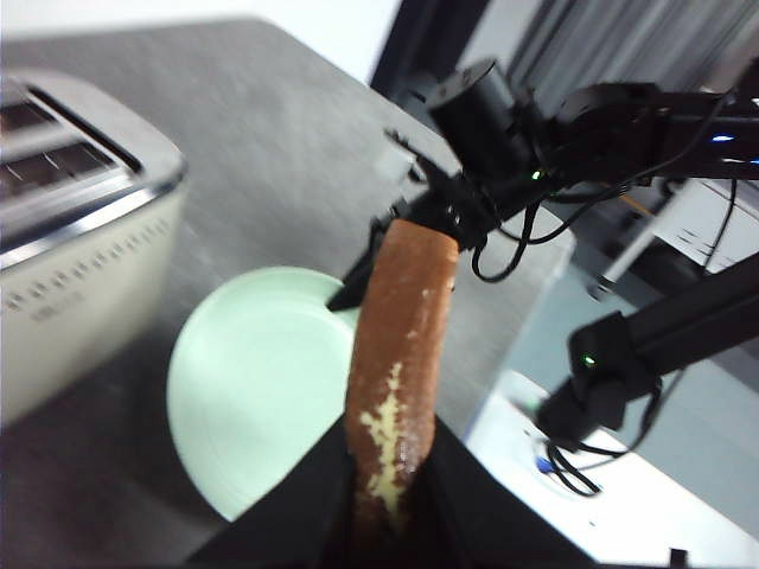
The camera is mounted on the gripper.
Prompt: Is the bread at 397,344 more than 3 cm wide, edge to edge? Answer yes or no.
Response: No.

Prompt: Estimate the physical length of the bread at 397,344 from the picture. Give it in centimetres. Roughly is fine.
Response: Roughly 5 cm.

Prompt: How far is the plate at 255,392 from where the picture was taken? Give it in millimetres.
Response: Roughly 414 mm.

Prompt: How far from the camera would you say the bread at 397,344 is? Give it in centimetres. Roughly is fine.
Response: Roughly 8 cm.

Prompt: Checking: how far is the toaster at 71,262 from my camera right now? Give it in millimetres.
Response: Roughly 316 mm.

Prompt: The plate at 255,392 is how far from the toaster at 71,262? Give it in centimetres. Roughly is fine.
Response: Roughly 16 cm.

